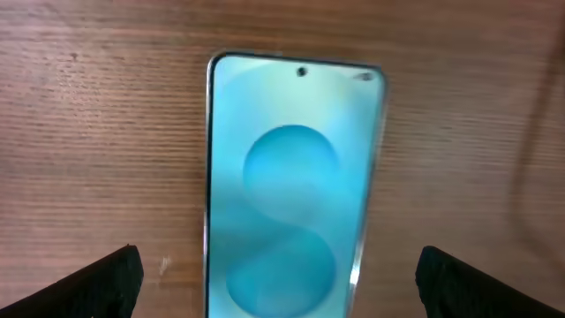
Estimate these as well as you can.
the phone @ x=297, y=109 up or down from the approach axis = up
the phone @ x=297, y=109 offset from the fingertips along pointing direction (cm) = 3.9
